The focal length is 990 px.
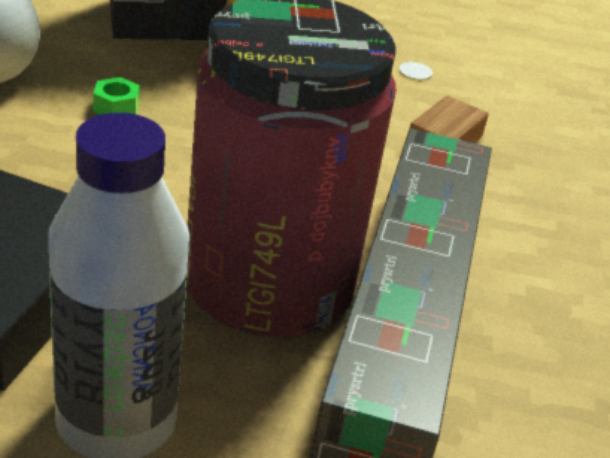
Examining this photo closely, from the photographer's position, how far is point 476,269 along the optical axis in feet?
1.71

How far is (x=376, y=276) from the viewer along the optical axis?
44.3cm

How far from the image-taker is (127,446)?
0.39m

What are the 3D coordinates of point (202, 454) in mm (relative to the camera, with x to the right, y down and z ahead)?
(-42, 92, 403)

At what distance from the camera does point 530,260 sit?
0.53m

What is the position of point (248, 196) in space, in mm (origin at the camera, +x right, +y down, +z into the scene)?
(-23, -14, 409)

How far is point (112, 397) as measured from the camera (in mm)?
371

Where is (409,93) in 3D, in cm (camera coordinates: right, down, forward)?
(7.0, -9.1, 66.2)

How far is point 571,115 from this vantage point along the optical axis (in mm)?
665

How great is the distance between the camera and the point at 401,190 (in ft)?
1.64

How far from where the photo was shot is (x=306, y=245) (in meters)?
0.42

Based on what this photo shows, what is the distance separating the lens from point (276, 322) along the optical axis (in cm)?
44.9
